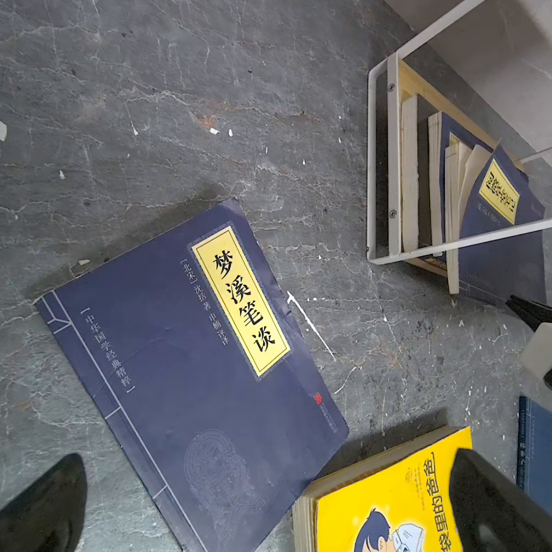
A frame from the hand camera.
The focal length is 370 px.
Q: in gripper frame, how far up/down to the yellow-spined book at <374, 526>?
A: Down by 20.1 cm
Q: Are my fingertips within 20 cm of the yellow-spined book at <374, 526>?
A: No
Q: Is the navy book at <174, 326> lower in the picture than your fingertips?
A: No
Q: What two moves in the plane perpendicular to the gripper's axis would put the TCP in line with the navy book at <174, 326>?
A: Left by 5.6 cm, down by 4.1 cm
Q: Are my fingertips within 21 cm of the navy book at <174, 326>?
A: Yes
